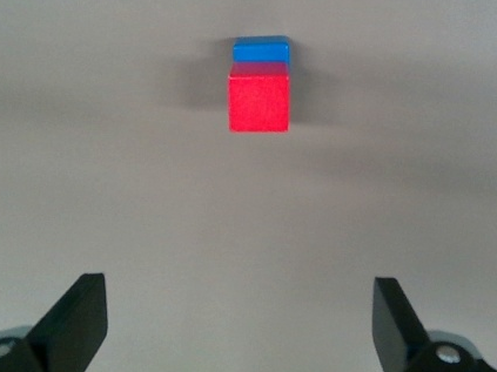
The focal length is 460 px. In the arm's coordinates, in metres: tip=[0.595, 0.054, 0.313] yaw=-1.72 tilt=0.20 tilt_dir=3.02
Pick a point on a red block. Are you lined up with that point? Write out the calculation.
Red block: at (256, 85)
Going straight down, the gripper lands at: (256, 115)
Gap right in the picture ≈ 0.001 m
Gap up in the picture ≈ 0.024 m
Picture right, in the arm's axes = (cos(yaw), sin(yaw)) = (cos(-1.72), sin(-1.72)) = (-0.149, -0.989)
Picture up, in the arm's axes = (-sin(yaw), cos(yaw)) = (0.989, -0.149)
Move = gap right * picture right + gap up * picture up = 0.001 * (-0.149, -0.989) + 0.024 * (0.989, -0.149) = (0.024, -0.005) m
Target = tip + move = (0.595, 0.054) + (0.024, -0.005) = (0.619, 0.049) m
Distance to move = sqrt(0.024^2 + (-0.005)^2) = 0.025 m
Lined up (within 0.02 m)? 0.025 >= 0.02, so no
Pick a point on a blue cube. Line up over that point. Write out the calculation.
Blue cube: at (252, 49)
Going straight down, the gripper lands at: (256, 115)
Gap right in the picture ≈ -0.004 m
Gap up in the picture ≈ 0.045 m
Picture right, in the arm's axes = (cos(yaw), sin(yaw)) = (cos(-1.72), sin(-1.72)) = (-0.149, -0.989)
Picture up, in the arm's axes = (-sin(yaw), cos(yaw)) = (0.989, -0.149)
Move = gap right * picture right + gap up * picture up = -0.004 * (-0.149, -0.989) + 0.045 * (0.989, -0.149) = (0.045, -0.003) m
Target = tip + move = (0.595, 0.054) + (0.045, -0.003) = (0.640, 0.051) m
Distance to move = sqrt(0.045^2 + (-0.003)^2) = 0.045 m
Already lined up (within 0.02 m)? 0.045 >= 0.02, so no
